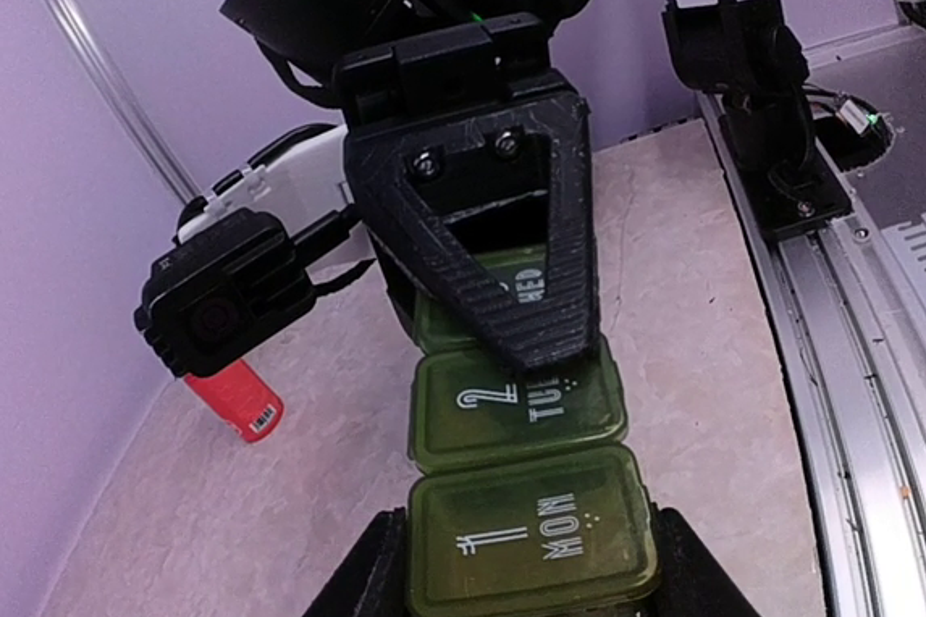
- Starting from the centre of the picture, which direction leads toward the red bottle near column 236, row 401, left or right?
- Left.
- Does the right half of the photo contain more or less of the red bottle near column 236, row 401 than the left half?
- Less.
